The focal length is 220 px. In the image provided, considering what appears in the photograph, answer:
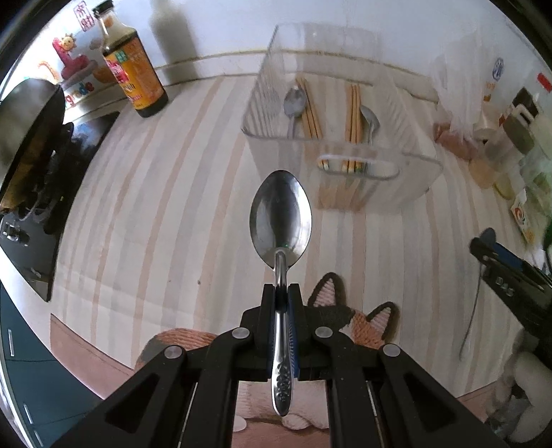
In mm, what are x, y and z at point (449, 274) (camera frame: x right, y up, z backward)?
(194, -54, -183)

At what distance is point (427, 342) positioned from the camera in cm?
16.0

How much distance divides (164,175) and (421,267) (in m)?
0.317

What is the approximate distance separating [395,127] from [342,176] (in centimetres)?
18.9

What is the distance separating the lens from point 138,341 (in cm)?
17.8

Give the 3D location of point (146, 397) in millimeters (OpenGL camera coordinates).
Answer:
(-41, -53, -42)

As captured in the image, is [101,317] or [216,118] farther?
[216,118]

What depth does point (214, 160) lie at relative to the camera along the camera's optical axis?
250 mm

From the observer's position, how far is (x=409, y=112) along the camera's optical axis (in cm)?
26.8

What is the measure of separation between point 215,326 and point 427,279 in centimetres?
21.8

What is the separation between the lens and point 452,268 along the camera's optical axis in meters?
0.185

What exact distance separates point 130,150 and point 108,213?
10.7 cm

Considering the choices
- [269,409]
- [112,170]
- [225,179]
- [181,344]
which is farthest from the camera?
[112,170]

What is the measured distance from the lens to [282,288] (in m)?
0.115

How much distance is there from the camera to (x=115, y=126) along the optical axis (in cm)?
30.9

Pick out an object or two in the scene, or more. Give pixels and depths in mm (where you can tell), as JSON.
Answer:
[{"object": "clear utensil organizer", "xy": [334, 133]}, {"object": "cat-shaped mat", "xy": [352, 322], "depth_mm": 177}, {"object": "pan", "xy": [24, 133]}, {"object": "steel spoon", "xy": [280, 219], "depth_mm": 132}, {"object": "sauce bottle", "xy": [129, 65]}]

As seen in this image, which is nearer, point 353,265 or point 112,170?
point 353,265

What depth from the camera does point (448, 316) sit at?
0.167 m
